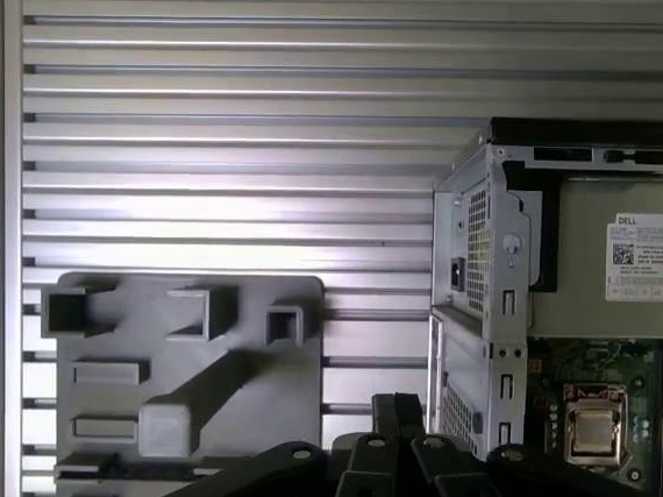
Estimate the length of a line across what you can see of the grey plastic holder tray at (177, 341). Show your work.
Real size ≈ 21.5 cm
Edges: (57, 400), (319, 400)
Size in pixels = 319 - 57 = 262 px
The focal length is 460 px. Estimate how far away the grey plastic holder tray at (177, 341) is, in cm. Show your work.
Distance from the camera = focal length · real size / size in pixels = 460 · 21.5 / 262 = 37.7 cm
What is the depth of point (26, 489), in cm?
38.4
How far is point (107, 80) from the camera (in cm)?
37.4
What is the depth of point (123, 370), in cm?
36.5
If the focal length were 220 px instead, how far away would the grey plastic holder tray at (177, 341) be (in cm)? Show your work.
Distance from the camera = focal length · real size / size in pixels = 220 · 21.5 / 262 = 18.1 cm
